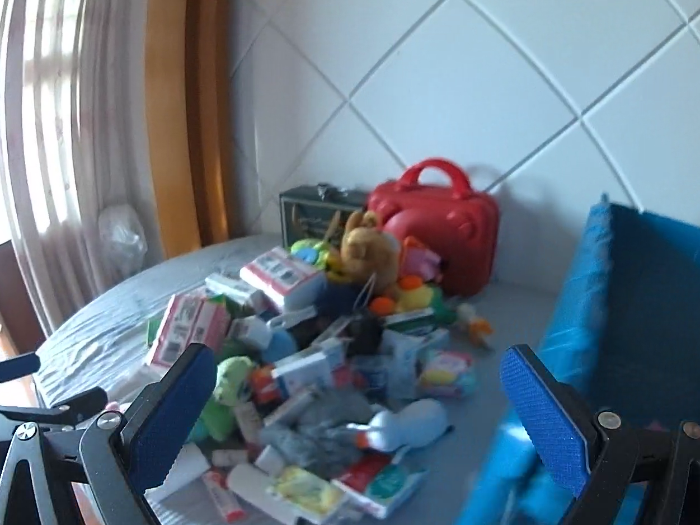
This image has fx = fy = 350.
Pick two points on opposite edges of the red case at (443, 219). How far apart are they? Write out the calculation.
Actual size ≈ 28.0 cm
Edge pixels: (401, 176), (492, 268)
Size in the image = √((492 − 401)² + (268 − 176)²) = 129 px
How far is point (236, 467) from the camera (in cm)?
32.1
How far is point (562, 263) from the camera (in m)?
0.73
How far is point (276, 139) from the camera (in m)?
1.02
